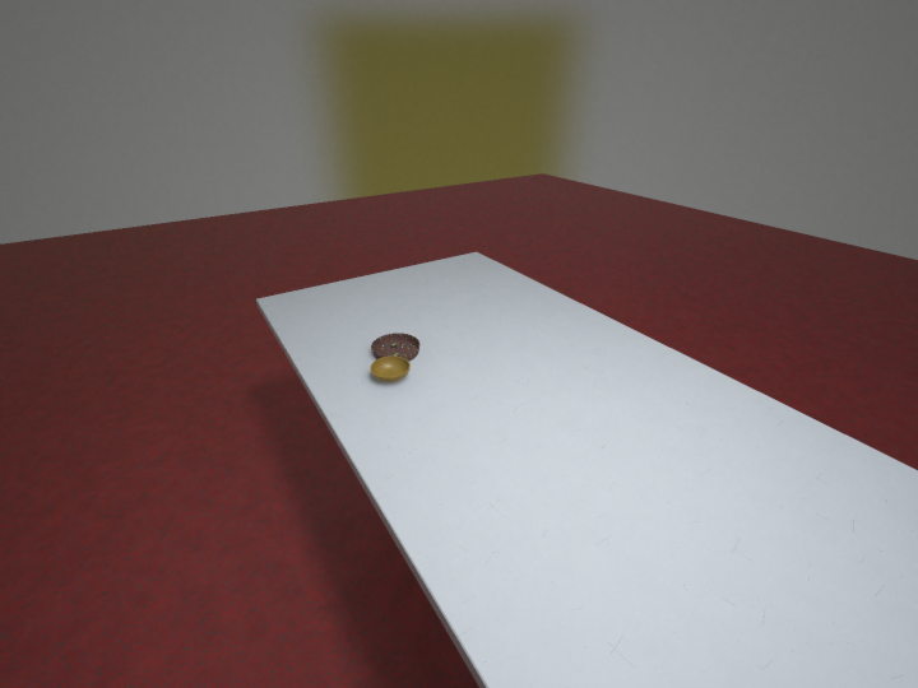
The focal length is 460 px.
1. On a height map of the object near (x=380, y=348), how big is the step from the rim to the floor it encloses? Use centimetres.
2.0
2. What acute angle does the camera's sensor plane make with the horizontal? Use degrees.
60
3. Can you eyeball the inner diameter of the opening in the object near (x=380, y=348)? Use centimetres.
11.6
